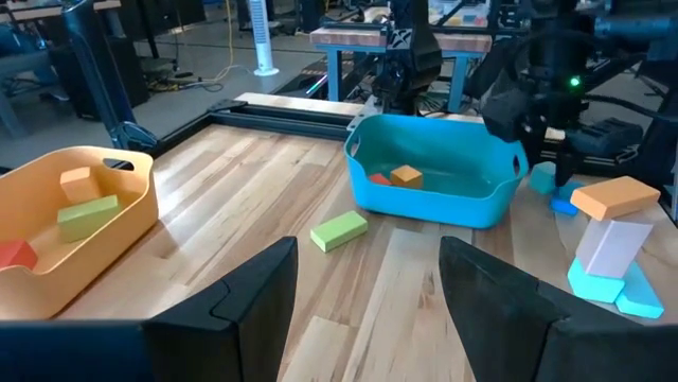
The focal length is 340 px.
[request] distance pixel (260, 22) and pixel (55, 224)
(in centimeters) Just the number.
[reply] 358.3
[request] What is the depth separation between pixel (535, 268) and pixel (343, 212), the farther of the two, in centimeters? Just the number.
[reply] 8.5
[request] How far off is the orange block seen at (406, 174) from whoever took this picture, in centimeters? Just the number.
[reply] 45.3
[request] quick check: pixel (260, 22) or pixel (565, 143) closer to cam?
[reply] pixel (565, 143)
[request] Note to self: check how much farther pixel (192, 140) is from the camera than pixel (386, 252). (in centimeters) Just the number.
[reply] 24.3
